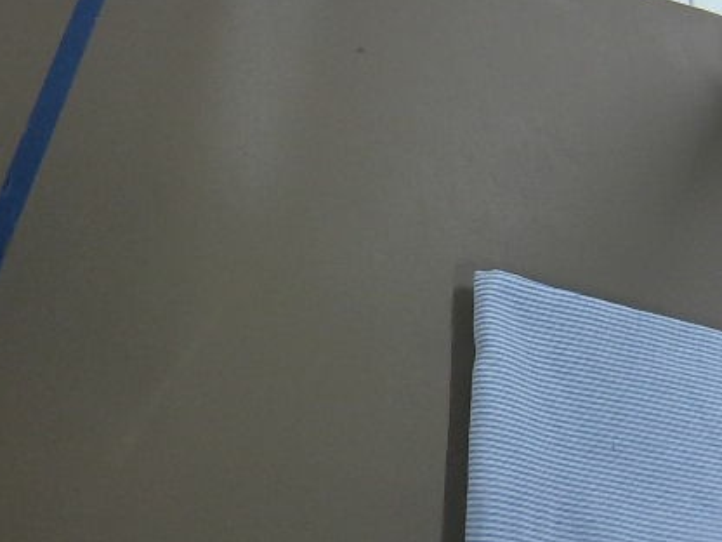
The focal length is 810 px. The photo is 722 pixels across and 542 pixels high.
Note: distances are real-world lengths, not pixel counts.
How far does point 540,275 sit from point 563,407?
0.061m

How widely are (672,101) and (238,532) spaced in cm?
32.8

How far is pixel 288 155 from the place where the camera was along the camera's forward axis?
1.146ft

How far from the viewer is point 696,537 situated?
13.51 inches

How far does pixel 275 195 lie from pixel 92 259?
0.260ft

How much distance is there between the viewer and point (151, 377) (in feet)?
0.960

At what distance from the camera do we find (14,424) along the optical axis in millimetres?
271

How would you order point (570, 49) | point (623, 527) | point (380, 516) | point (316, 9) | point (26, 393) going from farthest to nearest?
point (570, 49), point (316, 9), point (623, 527), point (380, 516), point (26, 393)

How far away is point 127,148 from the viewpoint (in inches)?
12.79

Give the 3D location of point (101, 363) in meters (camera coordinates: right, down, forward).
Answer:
(-0.093, 0.033, 0.289)

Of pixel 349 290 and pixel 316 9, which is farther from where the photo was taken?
pixel 316 9

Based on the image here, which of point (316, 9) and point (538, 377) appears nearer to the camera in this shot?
point (538, 377)

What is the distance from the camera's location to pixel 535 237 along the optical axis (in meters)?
0.378

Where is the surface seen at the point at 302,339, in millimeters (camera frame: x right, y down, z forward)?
(-23, 27, 319)

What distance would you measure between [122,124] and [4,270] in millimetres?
77

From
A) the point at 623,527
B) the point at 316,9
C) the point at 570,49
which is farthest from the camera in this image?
the point at 570,49

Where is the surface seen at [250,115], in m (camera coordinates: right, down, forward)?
(-0.048, -0.067, 0.350)

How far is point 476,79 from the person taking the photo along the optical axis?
404 mm

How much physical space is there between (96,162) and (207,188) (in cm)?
4.4

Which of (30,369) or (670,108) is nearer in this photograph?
(30,369)

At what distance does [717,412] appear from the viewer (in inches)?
14.66

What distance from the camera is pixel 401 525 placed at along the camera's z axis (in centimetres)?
30.4

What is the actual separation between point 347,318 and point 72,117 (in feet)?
0.447
